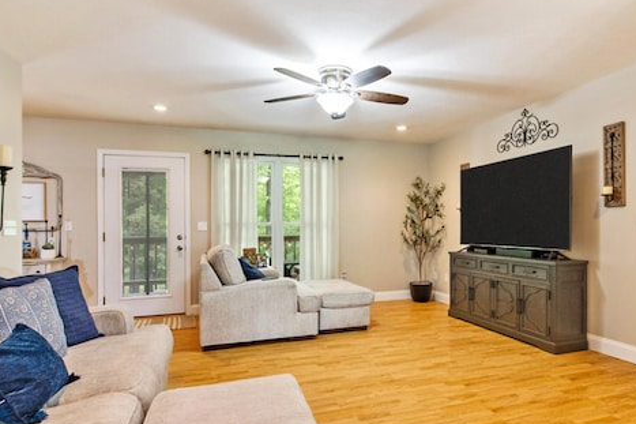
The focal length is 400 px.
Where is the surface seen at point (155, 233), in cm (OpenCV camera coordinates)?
(-208, 30, 549)

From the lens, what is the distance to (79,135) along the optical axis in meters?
5.35

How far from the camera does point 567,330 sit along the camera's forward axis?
3447 millimetres

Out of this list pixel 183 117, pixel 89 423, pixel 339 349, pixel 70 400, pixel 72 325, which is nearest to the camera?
pixel 89 423

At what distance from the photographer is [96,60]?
344 centimetres

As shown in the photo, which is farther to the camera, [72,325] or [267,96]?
[267,96]

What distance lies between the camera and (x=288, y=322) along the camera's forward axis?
4.12 meters

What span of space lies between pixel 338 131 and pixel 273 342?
119 inches

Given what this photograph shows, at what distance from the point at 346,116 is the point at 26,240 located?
159 inches

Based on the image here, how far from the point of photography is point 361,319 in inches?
173

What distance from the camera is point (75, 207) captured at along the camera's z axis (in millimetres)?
5312

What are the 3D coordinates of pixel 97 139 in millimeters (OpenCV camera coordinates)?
(-2713, -888, 5385)

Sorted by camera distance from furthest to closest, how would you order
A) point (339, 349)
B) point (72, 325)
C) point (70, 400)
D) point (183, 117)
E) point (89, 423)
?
1. point (183, 117)
2. point (339, 349)
3. point (72, 325)
4. point (70, 400)
5. point (89, 423)

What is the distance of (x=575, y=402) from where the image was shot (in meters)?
2.43

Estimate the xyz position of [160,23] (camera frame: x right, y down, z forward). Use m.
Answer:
(-1.00, -1.21, 2.78)

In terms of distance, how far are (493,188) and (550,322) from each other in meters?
1.65

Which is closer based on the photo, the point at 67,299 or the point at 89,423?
the point at 89,423

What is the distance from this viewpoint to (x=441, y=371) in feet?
10.1

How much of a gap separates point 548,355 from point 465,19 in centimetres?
287

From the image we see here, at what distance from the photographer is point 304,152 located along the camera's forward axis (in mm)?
5933

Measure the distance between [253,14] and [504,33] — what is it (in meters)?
1.67

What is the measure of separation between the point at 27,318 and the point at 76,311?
0.54 meters
